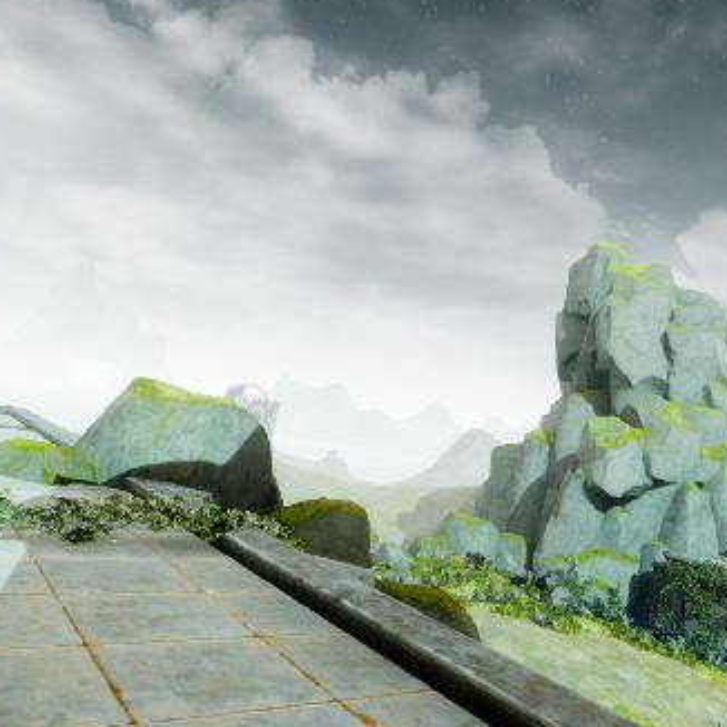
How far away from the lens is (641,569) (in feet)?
114

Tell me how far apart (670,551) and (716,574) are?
2.79 metres

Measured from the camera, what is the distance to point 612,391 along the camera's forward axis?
39.5 metres

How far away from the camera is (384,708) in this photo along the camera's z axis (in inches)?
194

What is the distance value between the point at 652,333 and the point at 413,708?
38305 mm

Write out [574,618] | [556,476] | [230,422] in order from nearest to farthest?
[230,422] → [574,618] → [556,476]

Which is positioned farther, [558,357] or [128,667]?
[558,357]

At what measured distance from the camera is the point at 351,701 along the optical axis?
16.3 ft

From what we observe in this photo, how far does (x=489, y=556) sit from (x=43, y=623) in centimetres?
3277

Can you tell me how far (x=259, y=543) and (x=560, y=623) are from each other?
872 inches

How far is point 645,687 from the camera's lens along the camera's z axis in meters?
23.7

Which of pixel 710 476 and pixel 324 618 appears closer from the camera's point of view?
pixel 324 618

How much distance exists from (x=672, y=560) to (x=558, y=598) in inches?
249

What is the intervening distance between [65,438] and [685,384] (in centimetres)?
3165

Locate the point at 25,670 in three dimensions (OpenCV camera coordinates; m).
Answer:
(-2.05, 1.88, 4.85)

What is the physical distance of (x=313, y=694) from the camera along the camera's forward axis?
16.4ft

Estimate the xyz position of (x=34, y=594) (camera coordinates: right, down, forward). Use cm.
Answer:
(-268, 189, 643)

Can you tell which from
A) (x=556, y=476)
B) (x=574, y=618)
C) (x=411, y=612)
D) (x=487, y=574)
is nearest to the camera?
(x=411, y=612)

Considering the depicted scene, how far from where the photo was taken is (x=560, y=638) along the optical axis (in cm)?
2594

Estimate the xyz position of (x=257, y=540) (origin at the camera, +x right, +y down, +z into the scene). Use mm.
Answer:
(-1191, 2073, 8816)

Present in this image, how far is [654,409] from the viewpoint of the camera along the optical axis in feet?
118

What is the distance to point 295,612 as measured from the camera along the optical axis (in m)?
6.90

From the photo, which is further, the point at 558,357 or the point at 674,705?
the point at 558,357
